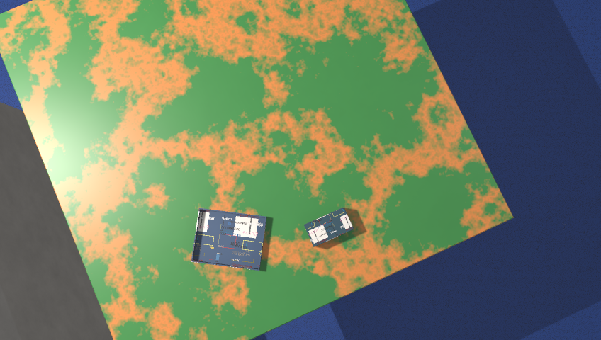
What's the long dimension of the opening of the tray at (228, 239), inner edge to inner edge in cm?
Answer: 13 centimeters
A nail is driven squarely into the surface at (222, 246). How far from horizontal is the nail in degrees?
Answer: 90 deg
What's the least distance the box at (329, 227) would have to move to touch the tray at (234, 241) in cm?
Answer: 8 centimeters
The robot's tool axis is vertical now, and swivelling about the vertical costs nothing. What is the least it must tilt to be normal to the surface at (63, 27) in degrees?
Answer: 0 deg
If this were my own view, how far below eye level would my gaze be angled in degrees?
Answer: 84 deg
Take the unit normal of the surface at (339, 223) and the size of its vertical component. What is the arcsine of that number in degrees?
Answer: 90 deg
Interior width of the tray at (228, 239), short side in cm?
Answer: 10 centimeters
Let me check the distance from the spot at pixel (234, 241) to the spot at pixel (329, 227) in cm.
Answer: 19 centimeters
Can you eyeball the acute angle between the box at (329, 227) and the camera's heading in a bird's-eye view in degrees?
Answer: 66 deg
